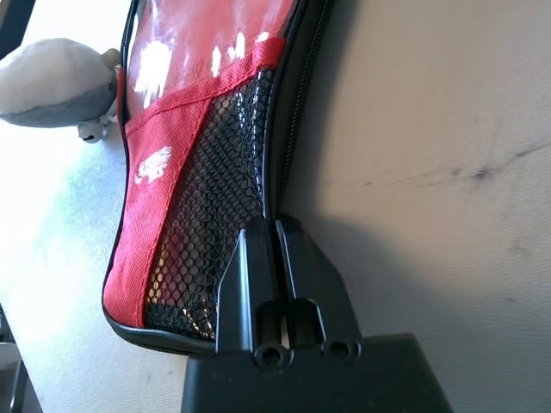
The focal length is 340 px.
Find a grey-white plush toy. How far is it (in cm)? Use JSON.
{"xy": [58, 83], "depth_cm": 22.7}
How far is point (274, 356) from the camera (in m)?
0.07
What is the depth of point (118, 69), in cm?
24.2
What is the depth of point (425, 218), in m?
0.11
